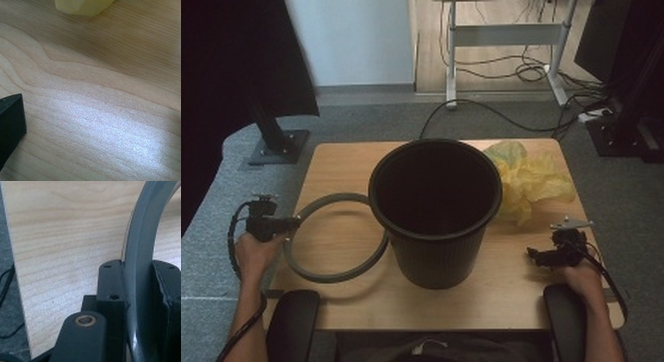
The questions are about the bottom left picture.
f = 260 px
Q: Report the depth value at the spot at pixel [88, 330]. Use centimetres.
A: Its depth is about 7.1 cm.
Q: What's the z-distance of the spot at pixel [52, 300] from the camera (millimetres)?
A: That's 162 mm.
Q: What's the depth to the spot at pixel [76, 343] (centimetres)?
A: Approximately 6.6 cm.
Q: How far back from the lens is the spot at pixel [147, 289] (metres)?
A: Roughly 0.096 m.
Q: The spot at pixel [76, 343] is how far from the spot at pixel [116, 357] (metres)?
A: About 0.023 m apart.
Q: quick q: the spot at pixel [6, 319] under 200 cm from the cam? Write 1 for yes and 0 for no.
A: 1
